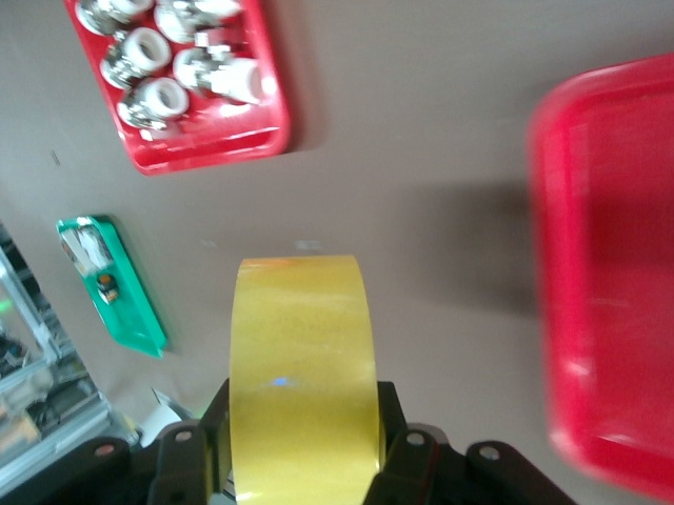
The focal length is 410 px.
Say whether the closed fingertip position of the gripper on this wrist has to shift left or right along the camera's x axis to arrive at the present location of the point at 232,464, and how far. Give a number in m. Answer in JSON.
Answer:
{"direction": "left", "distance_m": 0.024}

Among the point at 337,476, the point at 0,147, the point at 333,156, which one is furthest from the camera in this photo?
the point at 0,147

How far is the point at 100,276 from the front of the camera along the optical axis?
916 mm

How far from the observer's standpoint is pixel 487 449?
0.106m

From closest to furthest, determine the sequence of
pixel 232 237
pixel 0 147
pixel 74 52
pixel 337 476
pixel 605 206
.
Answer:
1. pixel 337 476
2. pixel 605 206
3. pixel 232 237
4. pixel 74 52
5. pixel 0 147

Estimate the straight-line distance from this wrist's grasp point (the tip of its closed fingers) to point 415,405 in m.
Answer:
0.372

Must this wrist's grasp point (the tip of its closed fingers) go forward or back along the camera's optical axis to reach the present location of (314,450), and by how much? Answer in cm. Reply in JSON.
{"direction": "back", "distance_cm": 3.4}

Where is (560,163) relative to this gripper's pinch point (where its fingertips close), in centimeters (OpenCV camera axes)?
(16.0, -12.1, 11.0)

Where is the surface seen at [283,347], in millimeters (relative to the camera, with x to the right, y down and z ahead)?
(-19, 32, 138)

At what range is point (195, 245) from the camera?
2.134 ft

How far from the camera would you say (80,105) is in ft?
2.222

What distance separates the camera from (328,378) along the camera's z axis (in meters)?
0.135

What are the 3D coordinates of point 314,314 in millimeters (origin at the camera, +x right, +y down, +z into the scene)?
(-9, 21, 144)

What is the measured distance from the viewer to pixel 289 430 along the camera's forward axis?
131 millimetres

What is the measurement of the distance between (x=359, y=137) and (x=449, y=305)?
0.608 ft

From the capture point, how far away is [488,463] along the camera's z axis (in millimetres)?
102

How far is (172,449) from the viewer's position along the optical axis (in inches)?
4.32

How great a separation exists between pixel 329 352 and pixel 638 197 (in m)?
0.253

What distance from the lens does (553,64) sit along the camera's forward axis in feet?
0.875

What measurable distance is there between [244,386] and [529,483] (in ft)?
0.282

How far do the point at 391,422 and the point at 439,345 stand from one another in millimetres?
325

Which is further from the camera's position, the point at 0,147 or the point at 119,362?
the point at 119,362

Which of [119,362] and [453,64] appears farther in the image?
[119,362]

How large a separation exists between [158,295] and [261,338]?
76.5cm

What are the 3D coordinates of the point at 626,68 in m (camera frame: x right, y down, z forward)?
(0.160, -0.104, 0.226)

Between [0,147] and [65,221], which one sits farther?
[0,147]

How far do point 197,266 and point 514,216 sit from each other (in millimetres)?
517
